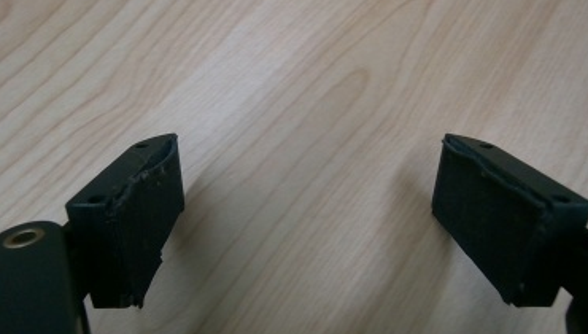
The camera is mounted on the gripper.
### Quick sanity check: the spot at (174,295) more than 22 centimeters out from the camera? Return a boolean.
false

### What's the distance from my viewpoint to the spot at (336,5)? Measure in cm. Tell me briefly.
Its depth is about 13.2 centimeters.

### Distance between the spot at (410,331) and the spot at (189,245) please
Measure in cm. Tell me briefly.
Close to 6.5 centimeters.

